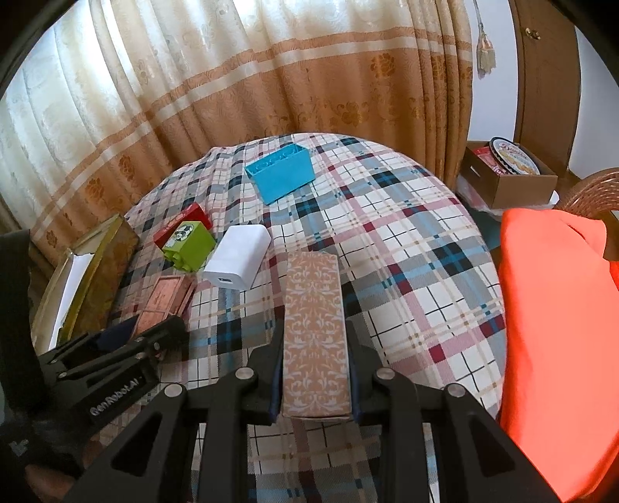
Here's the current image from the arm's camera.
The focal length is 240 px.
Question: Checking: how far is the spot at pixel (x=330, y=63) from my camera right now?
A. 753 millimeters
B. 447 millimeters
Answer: B

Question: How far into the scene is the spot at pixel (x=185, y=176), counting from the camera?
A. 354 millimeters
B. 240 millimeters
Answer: A

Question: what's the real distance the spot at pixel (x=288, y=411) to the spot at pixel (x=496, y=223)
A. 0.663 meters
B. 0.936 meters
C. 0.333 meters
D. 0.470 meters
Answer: B

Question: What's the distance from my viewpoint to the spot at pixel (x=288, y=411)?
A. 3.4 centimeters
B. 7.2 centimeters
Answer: B

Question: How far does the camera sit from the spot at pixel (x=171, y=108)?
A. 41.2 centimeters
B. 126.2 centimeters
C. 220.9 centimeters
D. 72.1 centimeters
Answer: A

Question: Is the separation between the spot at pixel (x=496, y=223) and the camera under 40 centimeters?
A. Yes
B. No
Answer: B

